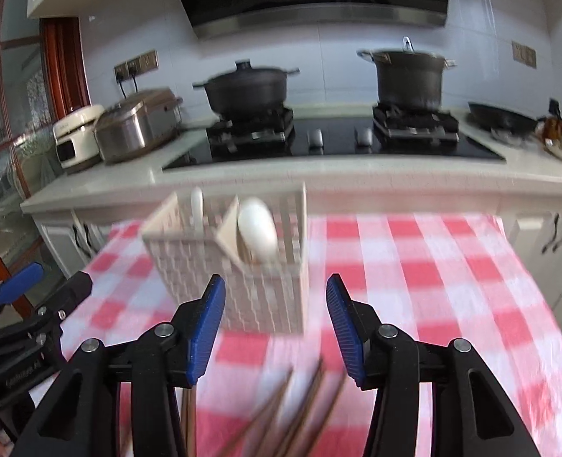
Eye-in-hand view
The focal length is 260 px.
what depth is the spot at pixel (115, 307) at
[A] 0.65 m
[B] 0.16 m
[C] 0.33 m
[D] 1.30 m
Answer: [C]
what depth is the spot at pixel (216, 28) at
[A] 2.02 m
[B] 0.68 m
[C] 1.17 m
Answer: [B]
what depth is the spot at pixel (124, 327) at
[A] 0.29 m
[B] 0.46 m
[C] 0.73 m
Answer: [A]
